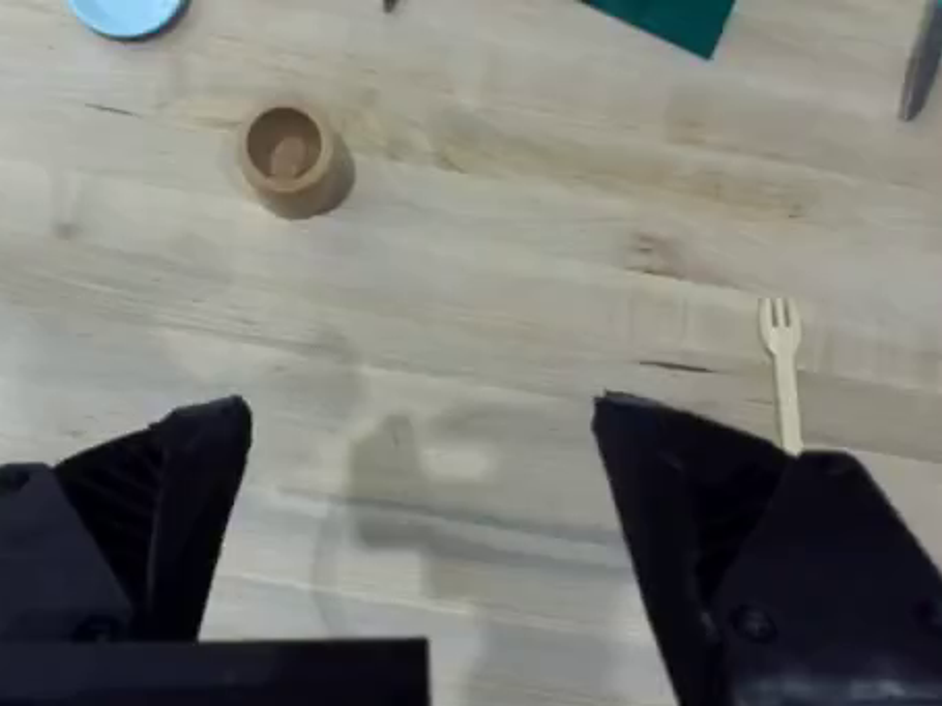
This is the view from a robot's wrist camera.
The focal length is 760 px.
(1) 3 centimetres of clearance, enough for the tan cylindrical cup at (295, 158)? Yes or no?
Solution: no
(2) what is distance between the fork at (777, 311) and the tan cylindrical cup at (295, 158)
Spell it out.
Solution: thirty-three centimetres
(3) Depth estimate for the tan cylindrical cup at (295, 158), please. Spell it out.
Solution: forty-seven centimetres
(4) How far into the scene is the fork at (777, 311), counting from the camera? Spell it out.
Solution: fifty centimetres
